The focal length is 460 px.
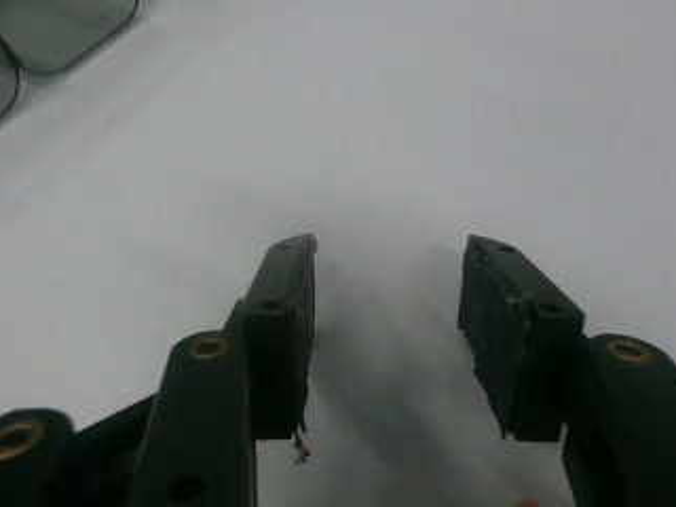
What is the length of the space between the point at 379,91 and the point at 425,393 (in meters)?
0.121

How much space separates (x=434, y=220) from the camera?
0.503 feet

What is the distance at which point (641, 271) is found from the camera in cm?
14.1

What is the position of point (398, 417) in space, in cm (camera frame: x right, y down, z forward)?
(1.6, 4.3, 12.1)

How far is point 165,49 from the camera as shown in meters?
0.203

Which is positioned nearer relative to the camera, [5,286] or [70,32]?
[5,286]

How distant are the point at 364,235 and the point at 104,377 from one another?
0.087 m

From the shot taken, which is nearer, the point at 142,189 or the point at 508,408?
the point at 508,408

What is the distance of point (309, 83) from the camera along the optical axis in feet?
0.621

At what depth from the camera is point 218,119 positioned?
0.180 metres

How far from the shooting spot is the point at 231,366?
0.064m

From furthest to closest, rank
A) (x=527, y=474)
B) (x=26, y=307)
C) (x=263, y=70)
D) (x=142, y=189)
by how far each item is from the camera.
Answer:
1. (x=263, y=70)
2. (x=142, y=189)
3. (x=26, y=307)
4. (x=527, y=474)

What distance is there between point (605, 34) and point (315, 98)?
13.4 centimetres

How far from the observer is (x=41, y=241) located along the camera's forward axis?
0.499ft

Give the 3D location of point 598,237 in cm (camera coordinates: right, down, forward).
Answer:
(8.5, -0.5, 14.8)

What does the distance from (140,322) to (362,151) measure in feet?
0.312

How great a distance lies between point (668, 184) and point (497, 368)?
0.124m

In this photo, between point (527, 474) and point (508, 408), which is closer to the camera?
point (508, 408)

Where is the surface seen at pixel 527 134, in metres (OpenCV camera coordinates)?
(0.072, -0.045, 0.173)

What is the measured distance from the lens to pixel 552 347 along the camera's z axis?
0.071 meters

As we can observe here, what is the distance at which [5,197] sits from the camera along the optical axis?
0.162 metres

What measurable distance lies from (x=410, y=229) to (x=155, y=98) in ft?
0.387

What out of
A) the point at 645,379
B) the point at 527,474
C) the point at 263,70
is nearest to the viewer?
the point at 645,379
